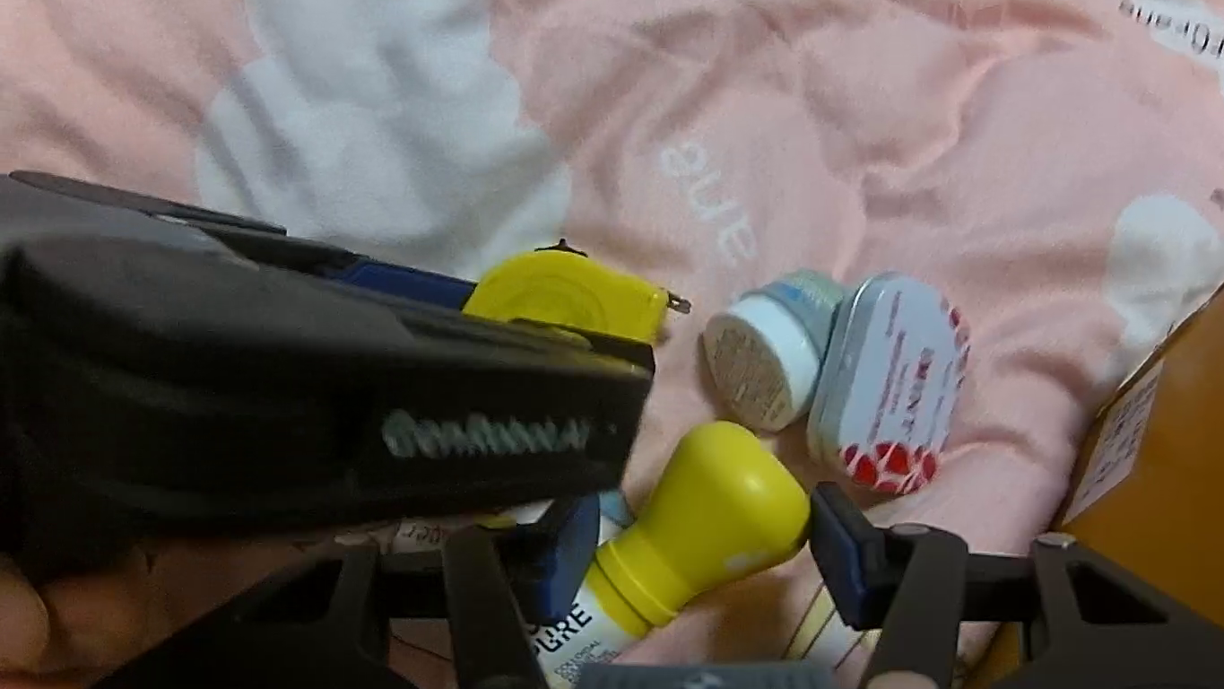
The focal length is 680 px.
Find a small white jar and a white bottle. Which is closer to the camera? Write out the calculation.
Small white jar: pixel (761, 352), depth ≈ 18.8 cm
White bottle: pixel (709, 532), depth ≈ 13.0 cm
Depths: 13.0 < 18.8
Closer: white bottle
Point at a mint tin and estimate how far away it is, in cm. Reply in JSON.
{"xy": [887, 385], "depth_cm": 17.8}
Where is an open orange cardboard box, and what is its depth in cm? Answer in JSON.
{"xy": [1193, 451], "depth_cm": 13.3}
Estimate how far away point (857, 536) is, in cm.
10.7
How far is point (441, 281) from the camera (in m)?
0.165
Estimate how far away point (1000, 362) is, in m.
0.208
